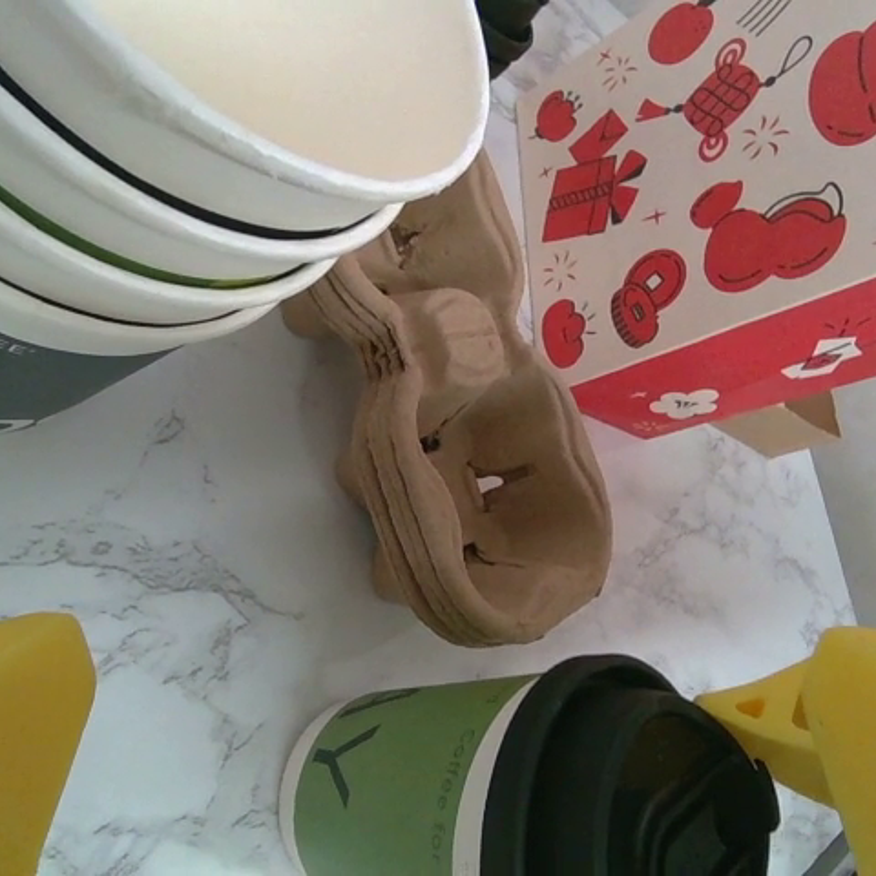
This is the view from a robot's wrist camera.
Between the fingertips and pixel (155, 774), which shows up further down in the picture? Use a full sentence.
Pixel (155, 774) is further down in the picture.
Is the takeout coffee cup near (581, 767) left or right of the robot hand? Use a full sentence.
Measured against the claw, the takeout coffee cup near (581, 767) lies right.
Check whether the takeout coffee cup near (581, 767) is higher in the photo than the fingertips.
No.
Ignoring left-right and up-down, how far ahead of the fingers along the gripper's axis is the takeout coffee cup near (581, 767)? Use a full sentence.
The gripper's remaining advance to be level with the takeout coffee cup near (581, 767) is 2.7 centimetres.
